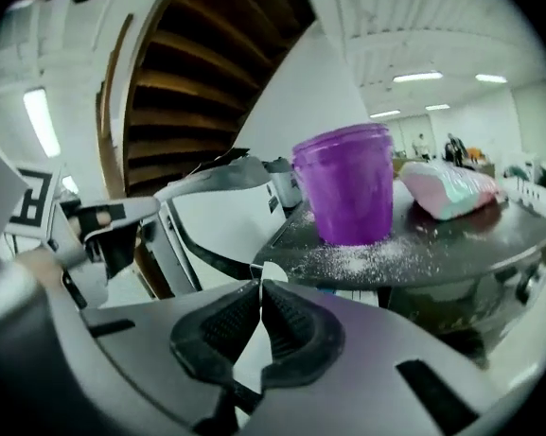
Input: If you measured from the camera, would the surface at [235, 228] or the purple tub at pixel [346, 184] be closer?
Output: the purple tub at pixel [346, 184]
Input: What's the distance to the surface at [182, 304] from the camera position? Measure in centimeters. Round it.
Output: 6cm
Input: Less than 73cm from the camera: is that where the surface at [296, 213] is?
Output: yes
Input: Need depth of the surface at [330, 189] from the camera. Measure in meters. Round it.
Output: 0.20m
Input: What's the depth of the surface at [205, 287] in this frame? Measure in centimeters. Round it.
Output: 52cm
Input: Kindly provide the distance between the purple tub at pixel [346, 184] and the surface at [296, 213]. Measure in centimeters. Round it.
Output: 24cm
